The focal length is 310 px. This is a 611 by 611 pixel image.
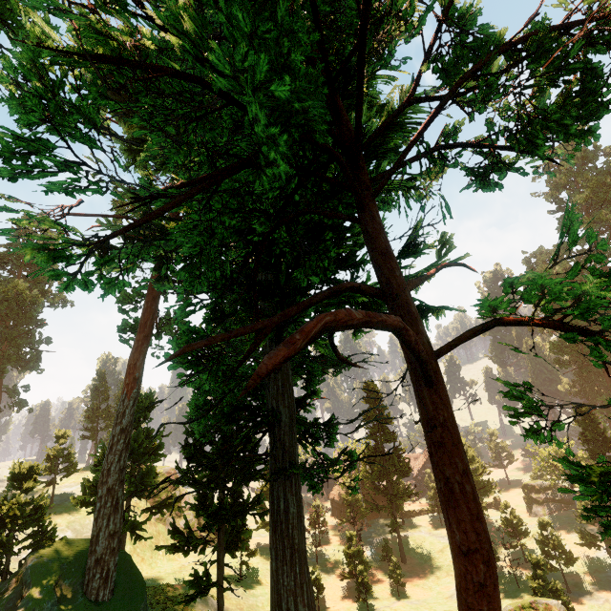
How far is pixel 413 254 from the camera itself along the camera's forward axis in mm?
17047

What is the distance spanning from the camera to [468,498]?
358 centimetres

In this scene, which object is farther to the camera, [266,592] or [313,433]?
[266,592]

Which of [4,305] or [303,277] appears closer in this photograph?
[303,277]

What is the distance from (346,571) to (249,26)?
54218mm

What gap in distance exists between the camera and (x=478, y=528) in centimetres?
348

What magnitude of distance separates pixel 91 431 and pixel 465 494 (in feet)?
222

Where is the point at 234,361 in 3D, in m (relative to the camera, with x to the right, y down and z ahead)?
(-5.34, 4.20, 22.95)

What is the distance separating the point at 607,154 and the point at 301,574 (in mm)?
68952

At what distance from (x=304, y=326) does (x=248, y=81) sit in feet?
7.23

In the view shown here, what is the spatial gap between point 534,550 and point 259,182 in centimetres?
5504

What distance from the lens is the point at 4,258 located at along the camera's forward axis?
47.4 meters

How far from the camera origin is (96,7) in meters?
1.95

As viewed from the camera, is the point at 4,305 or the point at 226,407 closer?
the point at 226,407

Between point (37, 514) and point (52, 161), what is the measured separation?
27.7 metres

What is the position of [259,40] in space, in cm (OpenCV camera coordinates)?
(-43, -246, 283)

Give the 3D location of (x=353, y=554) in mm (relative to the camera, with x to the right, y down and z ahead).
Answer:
(5543, 28594, 35125)

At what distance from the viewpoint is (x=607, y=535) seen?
135 inches

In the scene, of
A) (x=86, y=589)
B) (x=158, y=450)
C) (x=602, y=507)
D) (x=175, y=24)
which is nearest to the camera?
(x=175, y=24)

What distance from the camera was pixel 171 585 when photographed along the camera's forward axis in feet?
90.9

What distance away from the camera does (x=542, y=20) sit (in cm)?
425

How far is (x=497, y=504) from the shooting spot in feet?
178

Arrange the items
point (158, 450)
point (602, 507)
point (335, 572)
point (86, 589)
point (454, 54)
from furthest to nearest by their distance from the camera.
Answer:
1. point (335, 572)
2. point (158, 450)
3. point (86, 589)
4. point (454, 54)
5. point (602, 507)
